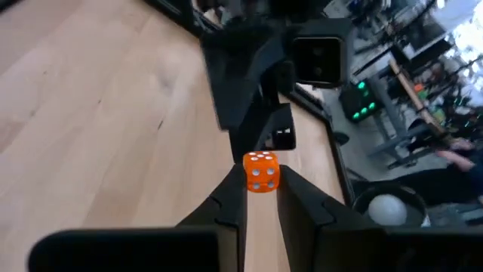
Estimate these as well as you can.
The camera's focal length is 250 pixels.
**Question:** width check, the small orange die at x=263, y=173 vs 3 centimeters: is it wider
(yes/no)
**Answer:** No

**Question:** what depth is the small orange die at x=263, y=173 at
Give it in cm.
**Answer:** Estimated at 9.9 centimeters.

